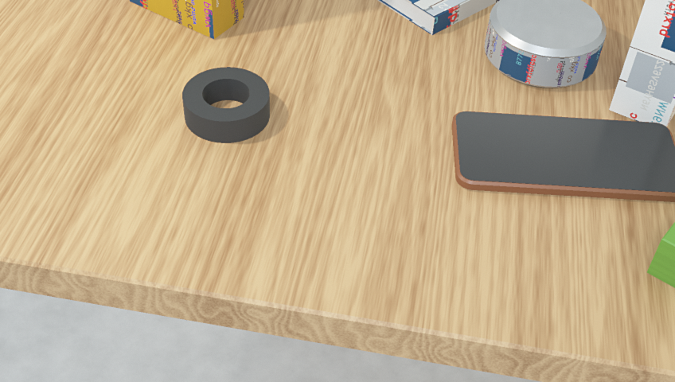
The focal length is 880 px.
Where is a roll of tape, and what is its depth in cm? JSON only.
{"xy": [226, 119], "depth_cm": 57.7}
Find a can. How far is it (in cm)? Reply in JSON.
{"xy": [544, 41], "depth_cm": 62.6}
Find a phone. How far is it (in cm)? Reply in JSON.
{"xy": [563, 156], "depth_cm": 58.1}
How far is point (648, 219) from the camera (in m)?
0.555
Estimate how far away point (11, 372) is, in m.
1.463
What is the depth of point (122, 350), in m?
1.502
